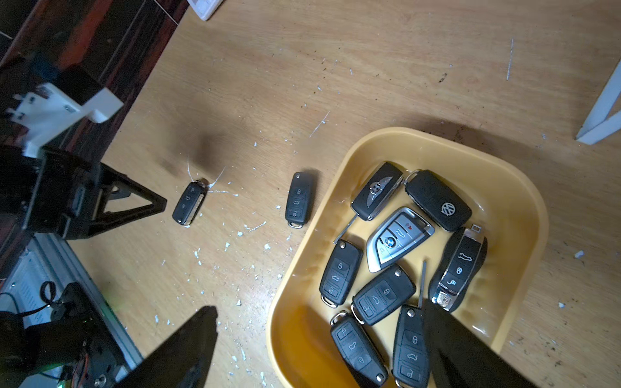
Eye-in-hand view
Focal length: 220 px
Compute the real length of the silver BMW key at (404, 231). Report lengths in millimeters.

71 millimeters.

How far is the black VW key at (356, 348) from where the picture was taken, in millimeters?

221 millimeters.

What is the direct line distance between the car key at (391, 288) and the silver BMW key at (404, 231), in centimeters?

5.7 centimeters.

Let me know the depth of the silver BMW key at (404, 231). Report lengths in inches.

9.1 inches.

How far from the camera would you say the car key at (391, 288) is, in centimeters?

22.2 centimeters.

